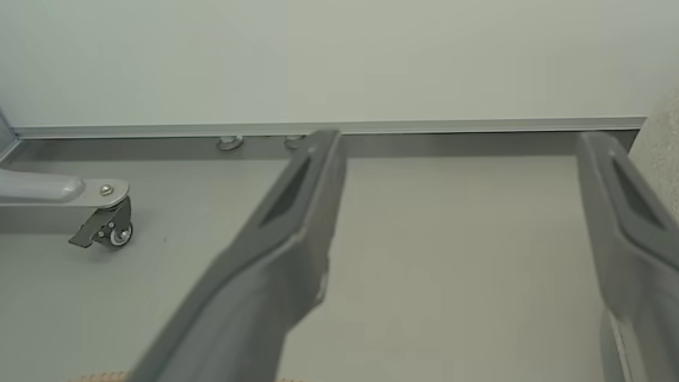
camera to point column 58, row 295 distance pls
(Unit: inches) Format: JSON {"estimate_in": 30.2}
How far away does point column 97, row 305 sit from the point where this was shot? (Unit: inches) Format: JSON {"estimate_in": 29.3}
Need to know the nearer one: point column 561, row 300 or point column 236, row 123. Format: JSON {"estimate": "point column 561, row 300"}
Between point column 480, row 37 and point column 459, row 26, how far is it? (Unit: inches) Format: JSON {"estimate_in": 1.1}
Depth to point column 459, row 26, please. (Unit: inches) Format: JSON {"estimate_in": 25.7}
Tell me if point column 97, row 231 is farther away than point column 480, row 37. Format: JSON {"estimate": true}
